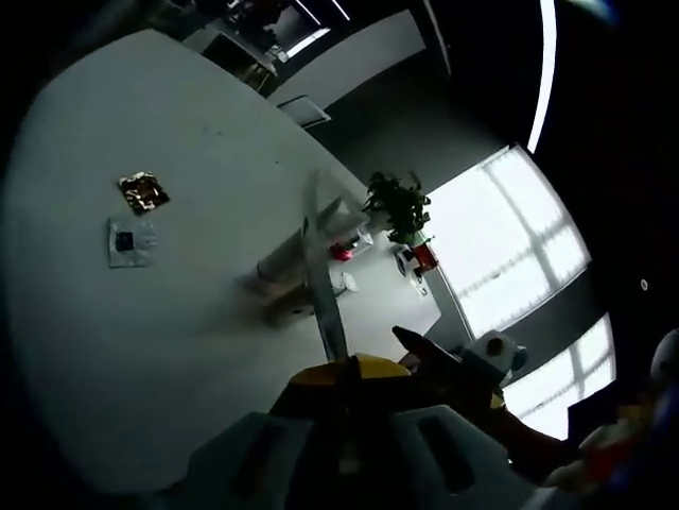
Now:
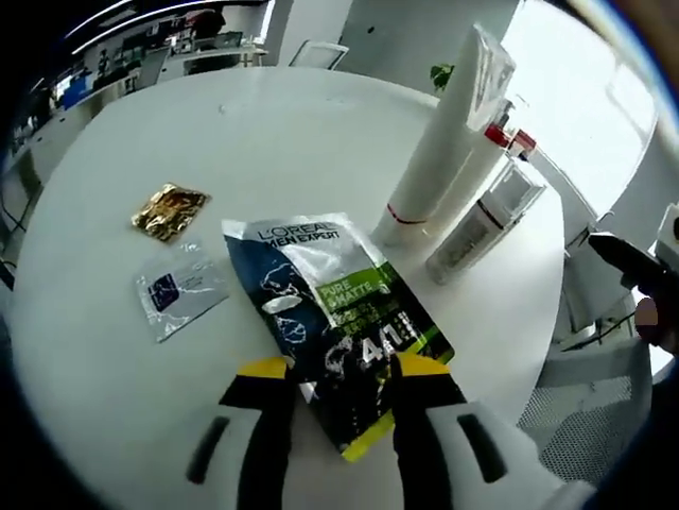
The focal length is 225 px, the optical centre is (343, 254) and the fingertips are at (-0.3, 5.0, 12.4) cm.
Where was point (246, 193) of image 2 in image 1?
[189, 212]
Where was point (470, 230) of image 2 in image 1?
[291, 298]
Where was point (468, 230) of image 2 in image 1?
[290, 298]
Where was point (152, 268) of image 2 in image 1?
[121, 221]
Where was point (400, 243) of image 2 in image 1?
[256, 288]
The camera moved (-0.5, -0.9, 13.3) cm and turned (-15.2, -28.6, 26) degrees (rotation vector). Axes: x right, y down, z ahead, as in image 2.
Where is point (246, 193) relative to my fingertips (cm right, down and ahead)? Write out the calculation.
In image 1: (189, 212)
Lens distortion: too large to triangulate
Estimated depth ≈ 19.4 cm
Right of the camera ≈ -9.3 cm
Down from the camera ≈ -5.7 cm
From the fingertips = (right, down, depth) − fingertips = (-9.3, -5.7, 19.4) − (-0.3, 5.0, 12.4) = (-9.0, -10.7, 7.0) cm
Between the fingers? no
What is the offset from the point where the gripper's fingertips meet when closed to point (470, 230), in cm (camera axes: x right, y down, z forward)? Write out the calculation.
In image 1: (291, 298)
Lens distortion: too large to triangulate
Estimated depth ≈ 14.1 cm
Right of the camera ≈ 9.0 cm
Down from the camera ≈ -1.7 cm
From the fingertips = (right, down, depth) − fingertips = (9.0, -1.7, 14.1) − (-0.3, 5.0, 12.4) = (9.3, -6.7, 1.7) cm
Between the fingers? no
